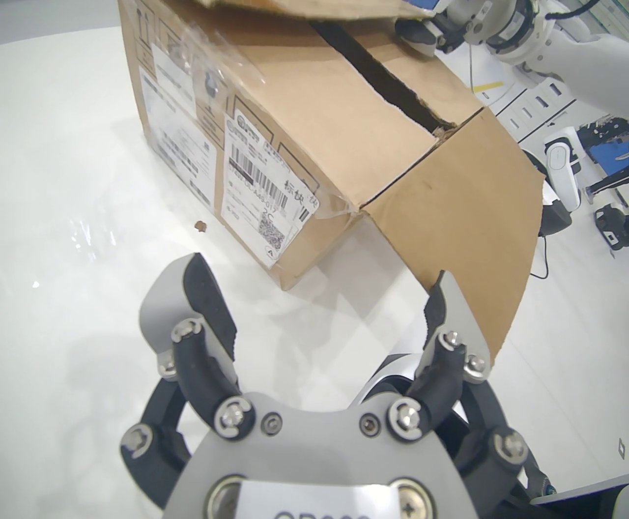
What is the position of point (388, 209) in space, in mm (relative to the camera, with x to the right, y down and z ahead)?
(38, -28, 130)

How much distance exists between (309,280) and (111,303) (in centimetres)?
18.7

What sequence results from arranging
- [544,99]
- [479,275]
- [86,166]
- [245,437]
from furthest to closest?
[544,99]
[86,166]
[479,275]
[245,437]

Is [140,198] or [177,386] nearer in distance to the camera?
[177,386]

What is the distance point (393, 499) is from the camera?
0.141 ft

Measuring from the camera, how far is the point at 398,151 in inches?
5.95

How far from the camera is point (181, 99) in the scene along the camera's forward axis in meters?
0.161

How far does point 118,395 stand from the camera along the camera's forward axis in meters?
0.171

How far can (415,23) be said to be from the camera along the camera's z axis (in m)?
0.240

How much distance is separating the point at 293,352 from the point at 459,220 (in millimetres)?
190

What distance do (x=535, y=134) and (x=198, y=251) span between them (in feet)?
10.478

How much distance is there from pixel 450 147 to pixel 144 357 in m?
0.302

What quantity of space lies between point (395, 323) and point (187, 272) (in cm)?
27.5

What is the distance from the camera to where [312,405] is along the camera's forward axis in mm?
227

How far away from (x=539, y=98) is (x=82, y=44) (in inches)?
126.07

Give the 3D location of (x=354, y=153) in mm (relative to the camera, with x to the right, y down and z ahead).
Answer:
(19, -61, 135)

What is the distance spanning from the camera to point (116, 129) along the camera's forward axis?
0.247 metres

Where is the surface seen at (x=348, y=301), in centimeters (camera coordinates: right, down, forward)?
(3.4, 5.2, 29.2)

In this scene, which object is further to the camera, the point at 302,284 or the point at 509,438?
the point at 302,284

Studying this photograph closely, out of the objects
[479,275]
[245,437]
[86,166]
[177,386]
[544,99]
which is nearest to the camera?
[245,437]

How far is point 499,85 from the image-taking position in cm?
340.2

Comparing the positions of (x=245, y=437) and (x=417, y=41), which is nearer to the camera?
(x=245, y=437)

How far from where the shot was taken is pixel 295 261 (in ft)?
0.658
